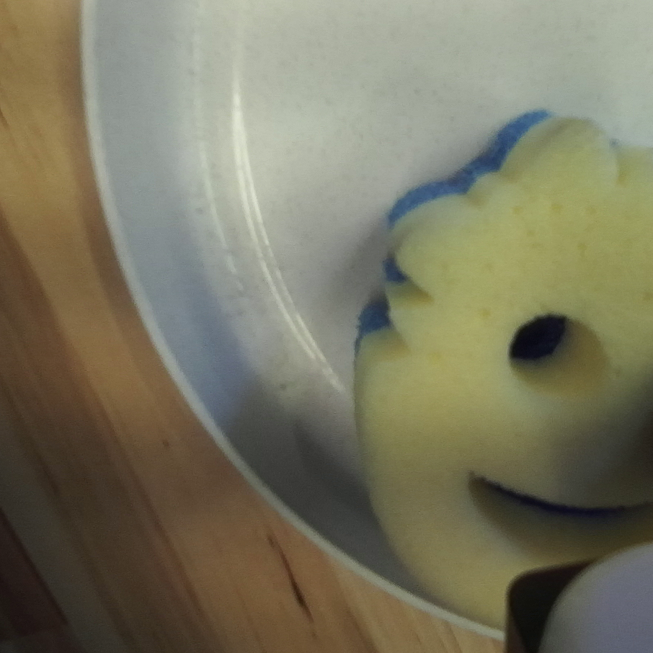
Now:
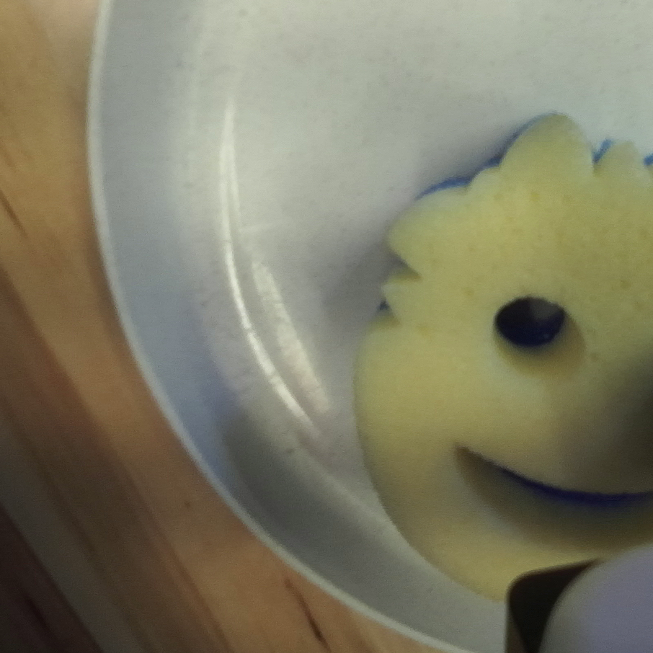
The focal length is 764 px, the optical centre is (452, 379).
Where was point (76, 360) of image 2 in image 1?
[47, 270]
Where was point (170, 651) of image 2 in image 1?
[136, 611]
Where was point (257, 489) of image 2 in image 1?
[243, 422]
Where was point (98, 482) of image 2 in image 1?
[65, 413]
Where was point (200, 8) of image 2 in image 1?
out of view
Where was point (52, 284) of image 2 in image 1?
[25, 181]
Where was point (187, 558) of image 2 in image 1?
[160, 506]
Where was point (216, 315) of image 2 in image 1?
[208, 224]
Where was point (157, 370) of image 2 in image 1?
[137, 273]
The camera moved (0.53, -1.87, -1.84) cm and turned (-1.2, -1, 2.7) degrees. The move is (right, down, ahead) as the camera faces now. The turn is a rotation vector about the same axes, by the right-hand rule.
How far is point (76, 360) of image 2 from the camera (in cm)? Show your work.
Match in image 1: (47, 270)
Lens distortion: small
Corrected for the turn = (47, 270) rotated by (1.2, 1, -2.7) degrees = (58, 273)
Parallax in y = 273 - 360 = -87 px
Pixels from centre = 273 - 379 = -106 px
Depth = (focal length * move down - pixels from centre * move ahead) / parallax = (764 * (-1.87) - (-106) * (-1.84)) / (-87) = (-1428.68 - 195.04) / (-87) = -1623.72 / (-87) = 18.7 cm
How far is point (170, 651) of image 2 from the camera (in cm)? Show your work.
Match in image 1: (136, 611)
Lens distortion: small
Corrected for the turn = (136, 611) rotated by (1.2, 1, -2.7) degrees = (164, 606)
Parallax in y = 606 - 651 = -45 px
Pixels from centre = 606 - 379 = 227 px
Depth = (focal length * move down - pixels from centre * move ahead) / parallax = (764 * (-1.87) - 227 * (-1.84)) / (-45) = (-1428.68 - (-417.68)) / (-45) = -1011 / (-45) = 22.5 cm
